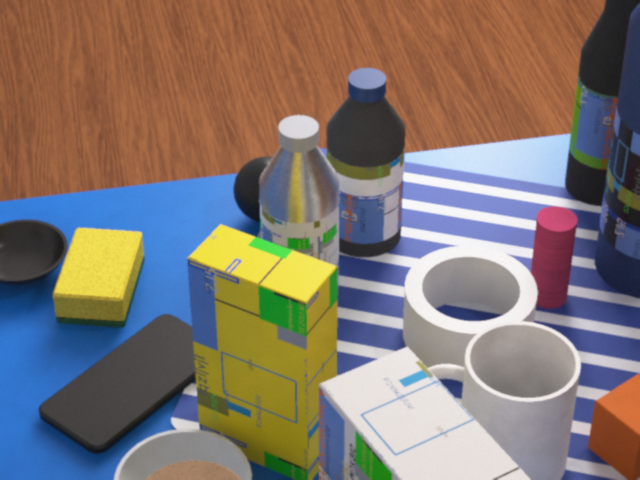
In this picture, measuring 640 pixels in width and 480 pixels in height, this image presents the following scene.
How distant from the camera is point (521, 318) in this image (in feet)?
3.848

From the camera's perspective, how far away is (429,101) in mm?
3003

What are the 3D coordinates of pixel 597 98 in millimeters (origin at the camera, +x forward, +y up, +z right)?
(1289, 117, 230)

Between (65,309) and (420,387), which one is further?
(65,309)

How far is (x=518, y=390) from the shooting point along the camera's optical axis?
1.136 meters

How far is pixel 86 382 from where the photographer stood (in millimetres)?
1177

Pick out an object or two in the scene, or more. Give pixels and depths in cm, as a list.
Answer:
- bottle (368, 166): 124.1 cm

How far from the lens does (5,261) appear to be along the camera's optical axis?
129.5 centimetres

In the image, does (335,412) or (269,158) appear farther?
(269,158)

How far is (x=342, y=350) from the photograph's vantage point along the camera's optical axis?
3.988 ft

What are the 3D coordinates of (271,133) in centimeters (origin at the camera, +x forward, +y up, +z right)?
(292.2, 20.0, -9.1)

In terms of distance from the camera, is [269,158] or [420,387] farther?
[269,158]

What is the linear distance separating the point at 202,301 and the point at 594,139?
1.405 ft

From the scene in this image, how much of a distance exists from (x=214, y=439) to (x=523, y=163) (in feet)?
1.465

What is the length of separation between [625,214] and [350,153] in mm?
222

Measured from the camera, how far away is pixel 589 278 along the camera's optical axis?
4.204 feet

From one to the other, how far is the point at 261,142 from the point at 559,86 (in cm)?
60.7

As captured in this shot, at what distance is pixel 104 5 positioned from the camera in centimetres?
327.8
